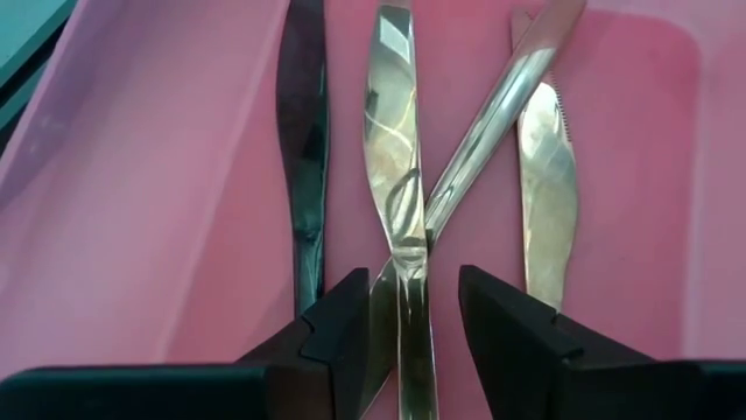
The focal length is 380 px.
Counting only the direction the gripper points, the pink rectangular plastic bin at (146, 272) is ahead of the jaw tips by 1.5 cm.
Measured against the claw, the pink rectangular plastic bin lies left.
